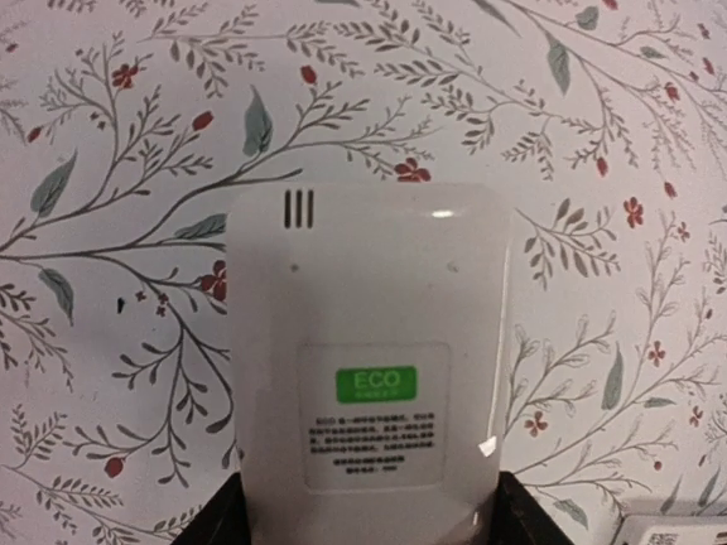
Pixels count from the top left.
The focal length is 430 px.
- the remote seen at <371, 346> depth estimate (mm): 76
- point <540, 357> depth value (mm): 184
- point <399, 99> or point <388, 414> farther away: point <399, 99>
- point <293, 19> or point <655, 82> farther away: point <655, 82>
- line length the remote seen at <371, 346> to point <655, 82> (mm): 269
